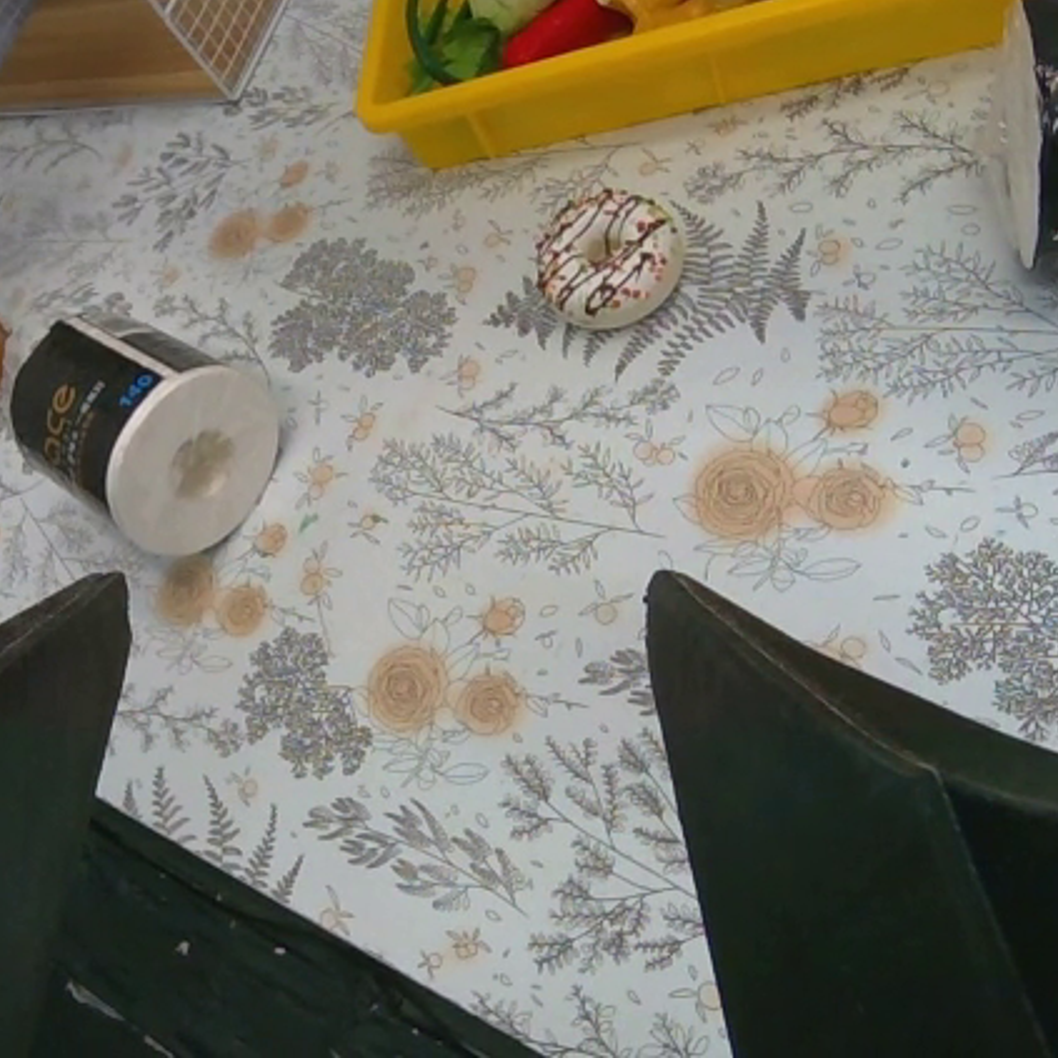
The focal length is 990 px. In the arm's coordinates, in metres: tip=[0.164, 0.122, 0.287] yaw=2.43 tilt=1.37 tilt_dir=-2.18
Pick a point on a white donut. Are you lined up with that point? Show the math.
White donut: at (611, 246)
Going straight down, the gripper lands at: (722, 818)
Offset right in the image ≈ -0.008 m
Offset up in the image ≈ 0.253 m
Image right, in the arm's axes = (cos(yaw), sin(yaw)) = (cos(2.43), sin(2.43)) = (-0.757, 0.653)
Image up, in the arm's axes = (-sin(yaw), cos(yaw)) = (-0.653, -0.757)
Move = offset right × image right + offset up × image up = -0.008 × (-0.757, 0.653) + 0.253 × (-0.653, -0.757) = (-0.159, -0.197) m
Goal = tip + move = (0.164, 0.122) + (-0.159, -0.197) = (0.005, -0.075) m
Distance to move = √((-0.159)² + (-0.197)²) = 0.253 m
Lined up (within 0.02 m)? 0.253 ≥ 0.02, so no
